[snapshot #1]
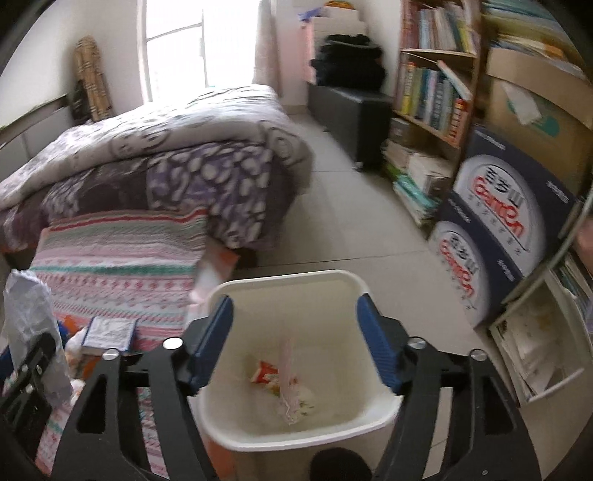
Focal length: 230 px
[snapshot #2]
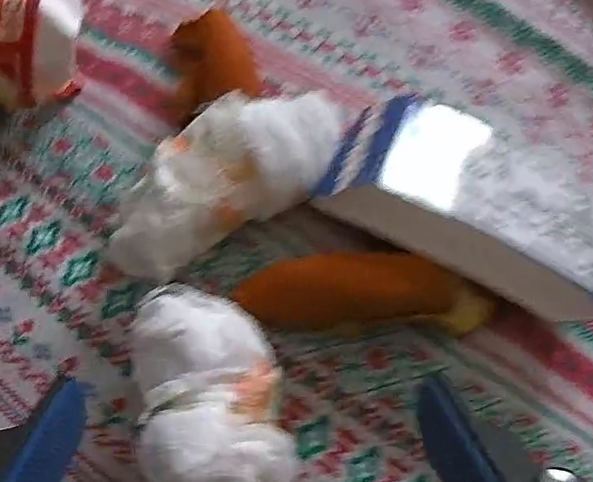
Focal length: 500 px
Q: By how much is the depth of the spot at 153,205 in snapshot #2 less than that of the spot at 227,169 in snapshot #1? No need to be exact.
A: 29 cm
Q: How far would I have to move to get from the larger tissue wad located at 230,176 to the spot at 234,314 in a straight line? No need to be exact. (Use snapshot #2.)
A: Approx. 4 cm
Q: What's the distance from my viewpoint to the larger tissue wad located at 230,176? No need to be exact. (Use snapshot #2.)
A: Approx. 14 cm
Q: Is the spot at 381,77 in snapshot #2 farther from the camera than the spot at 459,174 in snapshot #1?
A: No
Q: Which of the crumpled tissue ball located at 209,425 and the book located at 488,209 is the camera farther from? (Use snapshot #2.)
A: The book
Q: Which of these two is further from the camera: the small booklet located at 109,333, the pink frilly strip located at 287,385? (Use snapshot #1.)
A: The pink frilly strip
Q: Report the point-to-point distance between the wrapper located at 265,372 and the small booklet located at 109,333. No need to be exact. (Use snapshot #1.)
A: Approx. 29 cm
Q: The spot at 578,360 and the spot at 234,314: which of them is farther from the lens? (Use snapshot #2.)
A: The spot at 578,360
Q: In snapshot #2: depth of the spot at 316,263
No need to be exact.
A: Approx. 14 cm
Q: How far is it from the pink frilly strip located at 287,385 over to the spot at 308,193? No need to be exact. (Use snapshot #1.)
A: Approx. 77 cm
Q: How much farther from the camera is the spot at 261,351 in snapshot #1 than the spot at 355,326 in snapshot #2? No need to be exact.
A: 24 cm
